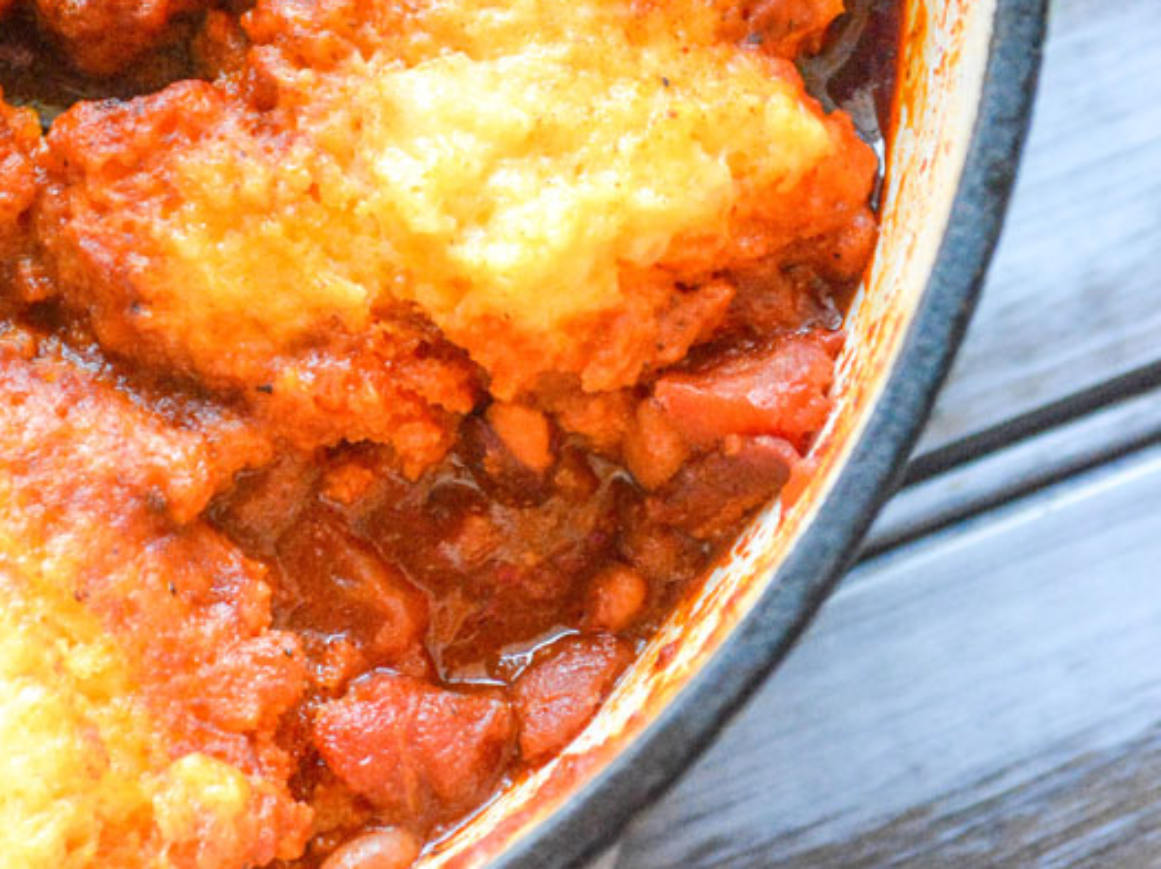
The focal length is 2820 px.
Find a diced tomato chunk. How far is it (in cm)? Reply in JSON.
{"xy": [416, 746], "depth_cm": 32.3}
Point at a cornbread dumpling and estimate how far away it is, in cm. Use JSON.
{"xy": [461, 144], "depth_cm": 31.3}
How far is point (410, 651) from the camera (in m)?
0.330
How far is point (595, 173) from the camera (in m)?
0.315
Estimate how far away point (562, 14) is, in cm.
31.8
